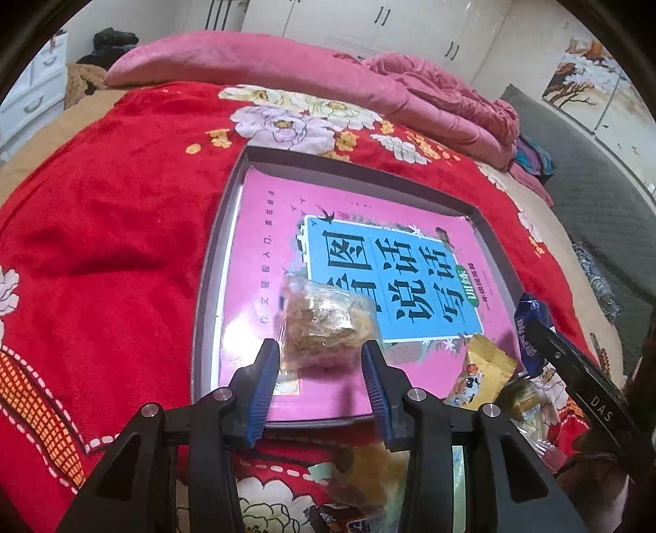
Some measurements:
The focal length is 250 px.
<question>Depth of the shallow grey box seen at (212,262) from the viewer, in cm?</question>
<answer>Roughly 14.3 cm</answer>
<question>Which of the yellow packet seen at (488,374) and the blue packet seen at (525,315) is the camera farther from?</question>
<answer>The blue packet</answer>
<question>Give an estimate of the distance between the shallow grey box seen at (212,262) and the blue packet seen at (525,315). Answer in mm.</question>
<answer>Roughly 228 mm</answer>
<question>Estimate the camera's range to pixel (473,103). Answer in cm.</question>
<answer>Roughly 60.9 cm</answer>
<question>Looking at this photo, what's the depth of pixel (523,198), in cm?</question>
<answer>Roughly 69.3 cm</answer>
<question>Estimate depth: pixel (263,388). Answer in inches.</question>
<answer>Roughly 3.4 in</answer>
